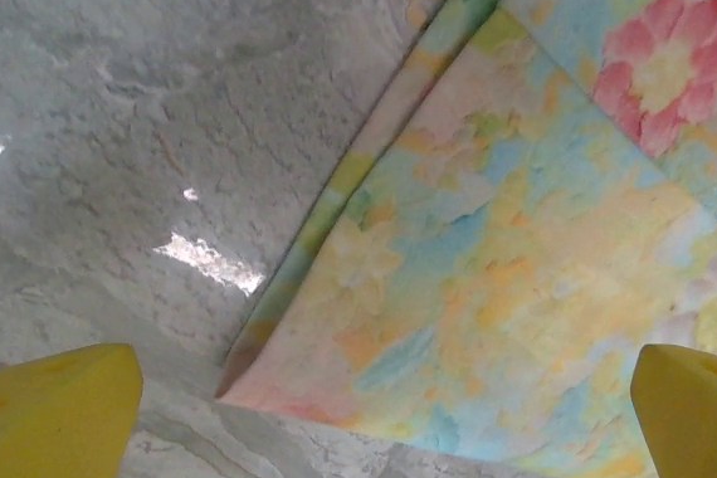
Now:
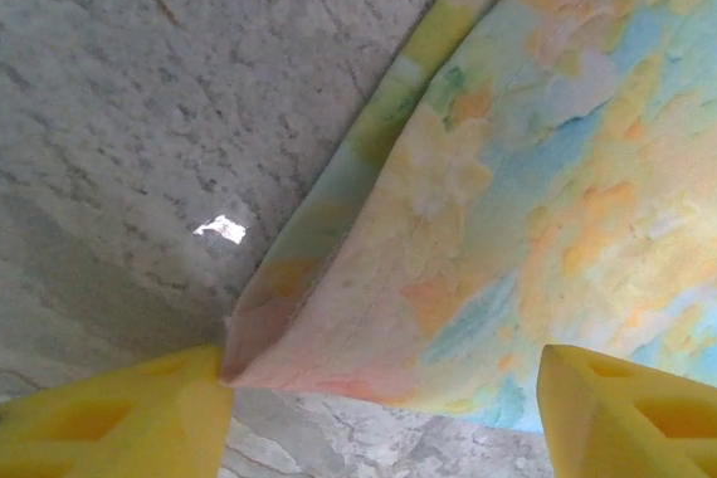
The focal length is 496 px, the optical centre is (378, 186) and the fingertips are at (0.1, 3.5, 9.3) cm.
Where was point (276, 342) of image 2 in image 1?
[246, 371]
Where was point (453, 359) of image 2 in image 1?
[383, 388]
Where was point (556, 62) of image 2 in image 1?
[439, 181]
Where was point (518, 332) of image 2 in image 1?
[440, 371]
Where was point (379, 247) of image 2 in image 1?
[314, 308]
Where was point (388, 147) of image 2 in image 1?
[320, 245]
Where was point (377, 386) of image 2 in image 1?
[329, 409]
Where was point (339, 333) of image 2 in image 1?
[289, 365]
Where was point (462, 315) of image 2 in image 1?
[386, 355]
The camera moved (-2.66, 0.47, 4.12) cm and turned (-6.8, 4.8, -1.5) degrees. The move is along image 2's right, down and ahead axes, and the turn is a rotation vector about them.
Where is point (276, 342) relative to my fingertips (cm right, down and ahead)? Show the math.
Match in image 1: (246, 371)
Lens distortion: small
Without the rotation = (246, 371) rotated by (6.8, -4.8, 1.5) degrees = (202, 306)
Parallax in x = 202 − 276 = -74 px
Pixels from centre = 202 − 378 = -176 px
Depth = (focal length × move right − pixels from centre × move ahead) / parallax = (496 × (-2.66) − (-176) × 4.12) / (-74) = (-1319.36 − (-725.12)) / (-74) = -594.24 / (-74) = 8.0 cm
Right of the camera = (x − centre x) × depth / focal length = (276 − 378) × 8.0 / 496 = -1.6 cm
Down from the camera = (y − centre y) × depth / focal length = (342 − 186) × 8.0 / 496 = 2.5 cm
From the fingertips = (right, down, depth) − fingertips = (-1.6, 2.5, 8.0) − (0.1, 3.5, 9.3) = (-1.7, -1.0, -1.3) cm
Would closing now pinch that exact spot? maybe
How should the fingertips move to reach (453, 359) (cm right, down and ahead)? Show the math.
Match in image 1: (383, 388)
Lens distortion: small
Without the rotation = (383, 388) rotated by (6.8, -4.8, 1.5) degrees = (338, 322)
Parallax in x = 338 − 453 = -115 px
Pixels from centre = 338 − 378 = -40 px
Depth = (focal length × move right − pixels from centre × move ahead) / parallax = (496 × (-2.66) − (-40) × 4.12) / (-115) = (-1319.36 − (-164.8)) / (-115) = -1154.56 / (-115) = 10.0 cm
Right of the camera = (x − centre x) × depth / focal length = (453 − 378) × 10.0 / 496 = 1.5 cm
Down from the camera = (y − centre y) × depth / focal length = (359 − 186) × 10.0 / 496 = 3.5 cm
From the fingertips = (right, down, depth) − fingertips = (1.5, 3.5, 10.0) − (0.1, 3.5, 9.3) = (1.4, 0.0, 0.7) cm
Would closing now pinch that exact spot? maybe
